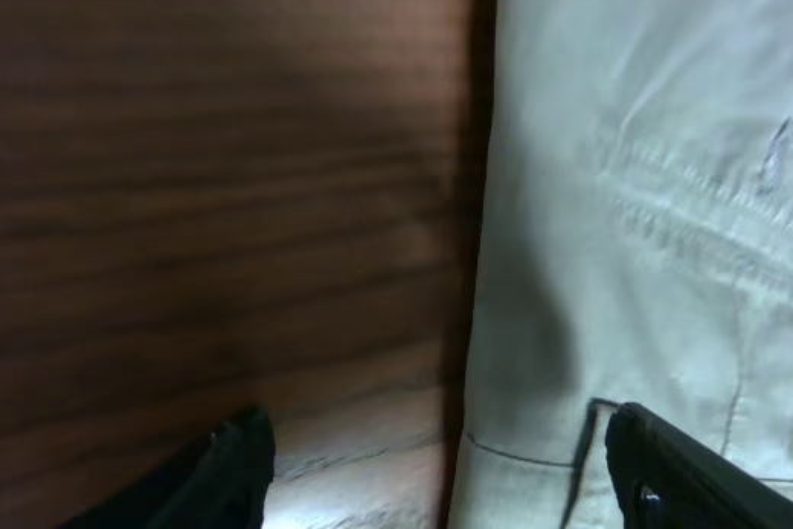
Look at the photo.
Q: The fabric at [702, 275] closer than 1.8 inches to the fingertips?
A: nope
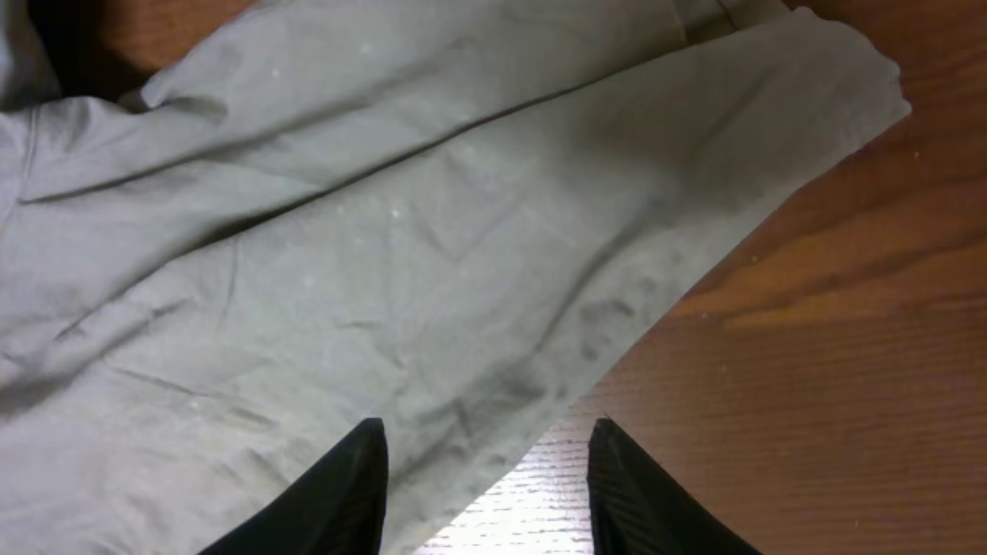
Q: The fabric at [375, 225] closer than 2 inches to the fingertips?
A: nope
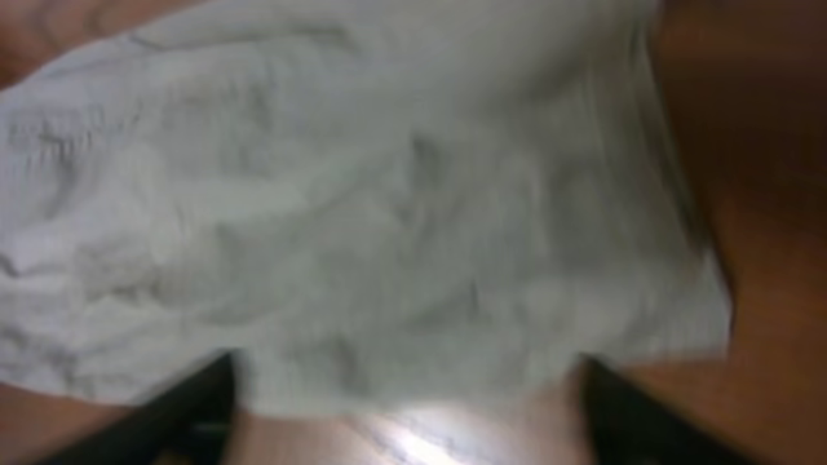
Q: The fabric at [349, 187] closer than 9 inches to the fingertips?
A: yep
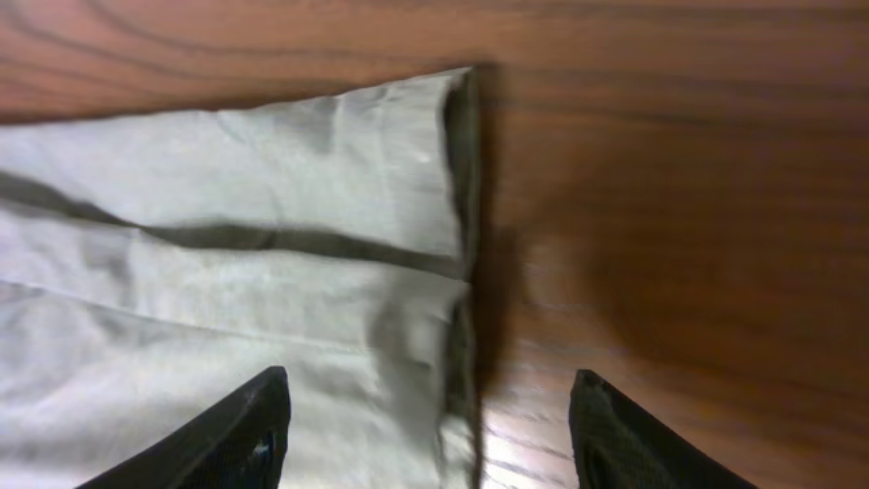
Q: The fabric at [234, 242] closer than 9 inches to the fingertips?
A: yep
